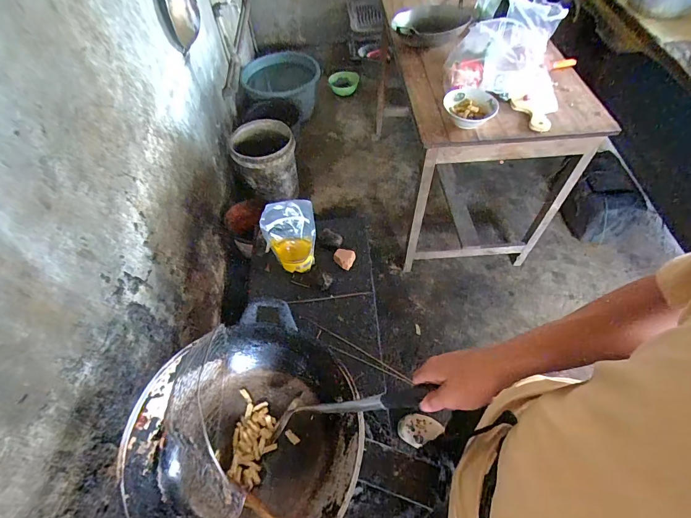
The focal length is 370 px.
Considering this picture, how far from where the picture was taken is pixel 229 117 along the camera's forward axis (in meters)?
2.084

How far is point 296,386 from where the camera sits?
0.842m

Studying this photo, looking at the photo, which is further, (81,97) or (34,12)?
(81,97)

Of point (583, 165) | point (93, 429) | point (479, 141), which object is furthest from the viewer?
point (583, 165)

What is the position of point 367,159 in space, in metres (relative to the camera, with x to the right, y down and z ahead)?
(0.131, -0.592, 2.187)

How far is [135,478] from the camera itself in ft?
2.090

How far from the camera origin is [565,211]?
5.835 ft

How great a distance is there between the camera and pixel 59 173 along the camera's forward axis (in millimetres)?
749

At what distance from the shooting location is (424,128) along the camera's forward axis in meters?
1.125

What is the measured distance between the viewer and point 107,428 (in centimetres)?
81.4

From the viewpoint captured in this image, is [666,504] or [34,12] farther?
[34,12]

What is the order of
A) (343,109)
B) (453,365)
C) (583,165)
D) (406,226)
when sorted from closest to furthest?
(453,365), (583,165), (406,226), (343,109)

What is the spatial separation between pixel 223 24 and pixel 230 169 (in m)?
0.869

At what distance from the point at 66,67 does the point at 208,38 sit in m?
1.252

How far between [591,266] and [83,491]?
79.84 inches

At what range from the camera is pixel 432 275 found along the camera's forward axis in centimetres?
176.9

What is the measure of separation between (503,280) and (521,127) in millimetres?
852

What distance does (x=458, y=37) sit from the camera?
131.3cm

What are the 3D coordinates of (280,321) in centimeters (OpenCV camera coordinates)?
(-14.2, 13.8, 80.7)

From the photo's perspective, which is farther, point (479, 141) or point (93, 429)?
point (479, 141)

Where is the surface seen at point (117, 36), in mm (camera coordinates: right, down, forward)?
(-632, -618, 1018)

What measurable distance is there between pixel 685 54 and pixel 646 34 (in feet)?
0.606

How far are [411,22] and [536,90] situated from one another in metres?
0.536
